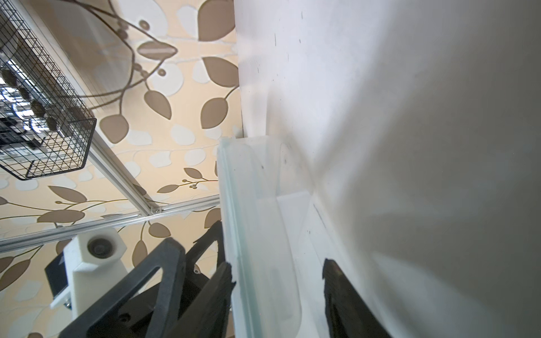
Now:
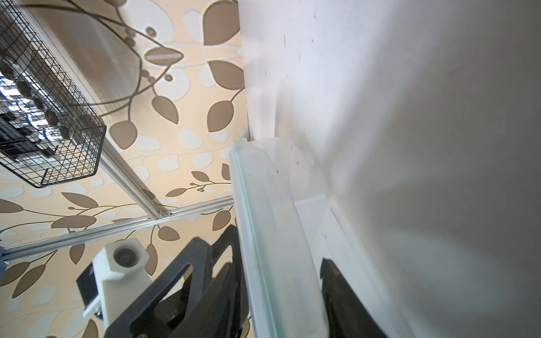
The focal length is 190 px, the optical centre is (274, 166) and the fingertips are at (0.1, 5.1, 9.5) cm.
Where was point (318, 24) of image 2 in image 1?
[305, 24]
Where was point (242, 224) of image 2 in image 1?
[226, 220]
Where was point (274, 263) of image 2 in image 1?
[252, 257]
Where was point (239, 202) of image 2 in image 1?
[223, 197]
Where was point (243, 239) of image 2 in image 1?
[227, 234]
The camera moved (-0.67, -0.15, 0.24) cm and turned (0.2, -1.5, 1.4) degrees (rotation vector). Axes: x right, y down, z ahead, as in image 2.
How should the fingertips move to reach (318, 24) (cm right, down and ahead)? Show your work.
In image 1: (305, 24)
Lens distortion: small, but non-square pixels can throw off triangulation
Depth ≈ 11.3 cm
Right of the camera ≈ 2.6 cm
Down from the camera ≈ -7.9 cm
From the fingertips = (right, down, depth) - fingertips = (2.6, -7.9, 11.3) - (0.1, 5.1, 9.5) = (2.5, -13.0, 1.8) cm
If I closed now, would that point be between the fingertips? no
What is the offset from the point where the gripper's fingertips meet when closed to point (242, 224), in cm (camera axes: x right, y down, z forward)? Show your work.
In image 1: (226, 220)
Lens distortion: small
With the camera's turn undone = (226, 220) rotated by (-0.2, 1.5, -1.4) degrees = (233, 221)
Parallax in x = 233 - 242 = -9 px, too small to triangulate
Depth ≈ 10.0 cm
Right of the camera ≈ -1.7 cm
Down from the camera ≈ 2.9 cm
From the fingertips = (right, down, depth) - fingertips = (-1.7, 2.9, 10.0) - (0.1, 5.1, 9.5) = (-1.8, -2.2, 0.5) cm
If I closed now, would that point be between the fingertips? maybe
